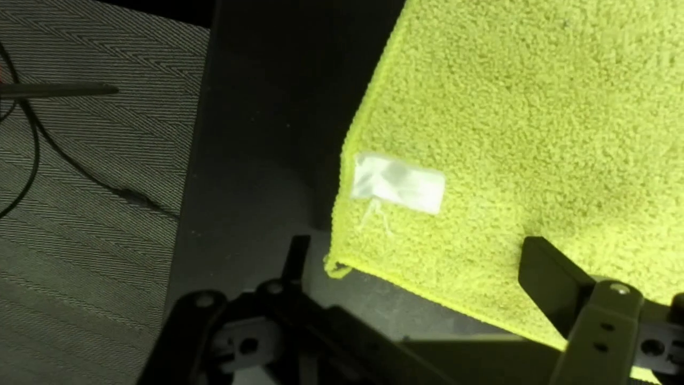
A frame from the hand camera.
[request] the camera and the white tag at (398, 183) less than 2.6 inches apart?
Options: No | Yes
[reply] No
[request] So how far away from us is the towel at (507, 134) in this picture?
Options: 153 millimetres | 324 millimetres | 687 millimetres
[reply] 153 millimetres
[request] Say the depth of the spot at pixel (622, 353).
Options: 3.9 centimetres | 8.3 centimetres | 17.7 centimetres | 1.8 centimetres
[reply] 8.3 centimetres
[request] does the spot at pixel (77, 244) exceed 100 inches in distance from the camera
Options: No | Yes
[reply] No
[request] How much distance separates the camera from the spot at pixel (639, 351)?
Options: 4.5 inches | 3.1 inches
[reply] 4.5 inches
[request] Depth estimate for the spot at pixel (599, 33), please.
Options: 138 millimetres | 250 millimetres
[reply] 138 millimetres
